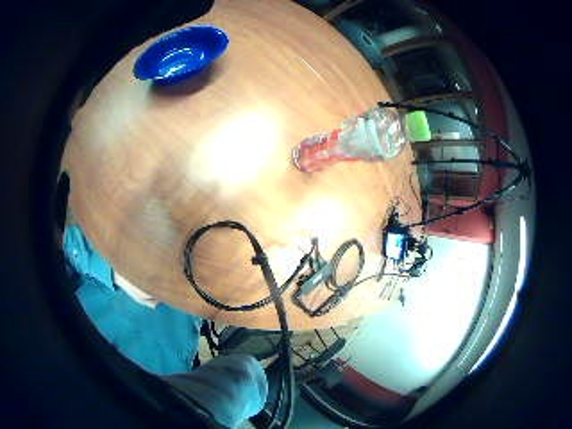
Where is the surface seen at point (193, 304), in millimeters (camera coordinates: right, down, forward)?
(-169, 172, 167)

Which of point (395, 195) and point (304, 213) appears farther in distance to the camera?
point (395, 195)

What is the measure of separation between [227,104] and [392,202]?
2.133ft

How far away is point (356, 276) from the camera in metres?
0.371

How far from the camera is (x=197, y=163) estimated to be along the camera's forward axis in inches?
6.49

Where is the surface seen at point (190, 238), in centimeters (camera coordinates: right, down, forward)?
(-13.7, 4.4, 15.6)

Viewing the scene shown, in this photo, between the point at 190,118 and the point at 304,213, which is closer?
the point at 190,118

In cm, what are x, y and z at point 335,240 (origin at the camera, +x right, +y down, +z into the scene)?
(11.1, 8.4, 31.9)

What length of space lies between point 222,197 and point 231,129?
10.9 cm

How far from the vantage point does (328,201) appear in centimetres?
29.8

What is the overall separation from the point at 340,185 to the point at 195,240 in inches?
12.43

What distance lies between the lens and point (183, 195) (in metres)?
0.158

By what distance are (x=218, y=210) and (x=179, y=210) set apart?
0.193ft

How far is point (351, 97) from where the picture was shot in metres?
0.328

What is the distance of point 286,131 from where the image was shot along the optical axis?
0.235 metres

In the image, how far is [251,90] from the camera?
0.190 meters

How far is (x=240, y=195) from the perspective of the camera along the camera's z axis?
203 mm

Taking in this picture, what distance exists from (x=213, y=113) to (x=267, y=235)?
0.726 ft

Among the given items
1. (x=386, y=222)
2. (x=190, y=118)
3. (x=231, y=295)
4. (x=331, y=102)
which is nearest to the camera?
(x=190, y=118)

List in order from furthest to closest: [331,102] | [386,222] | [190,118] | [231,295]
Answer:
1. [386,222]
2. [331,102]
3. [231,295]
4. [190,118]

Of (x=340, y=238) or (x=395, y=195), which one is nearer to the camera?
(x=340, y=238)

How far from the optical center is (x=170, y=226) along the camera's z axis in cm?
15.0

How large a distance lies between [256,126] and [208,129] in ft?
0.262
